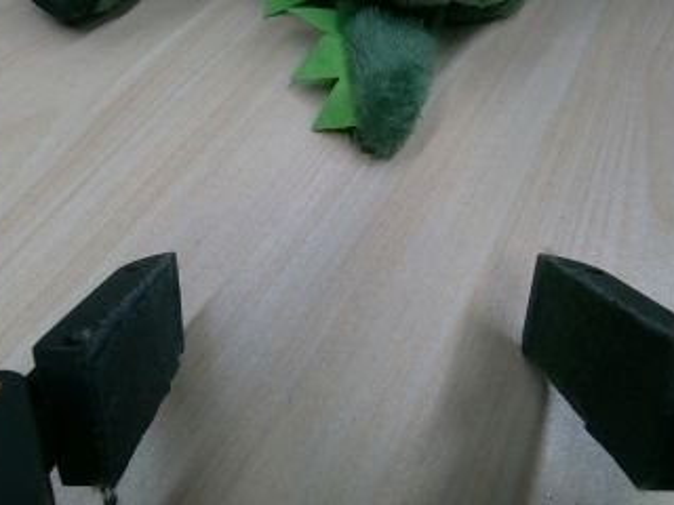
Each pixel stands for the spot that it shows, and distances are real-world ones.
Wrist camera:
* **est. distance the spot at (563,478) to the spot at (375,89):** 10.0 centimeters
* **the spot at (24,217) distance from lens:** 11.6 centimeters
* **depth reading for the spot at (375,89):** 12.2 centimeters
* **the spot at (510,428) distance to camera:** 9.8 centimeters
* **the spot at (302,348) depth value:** 10.4 centimeters
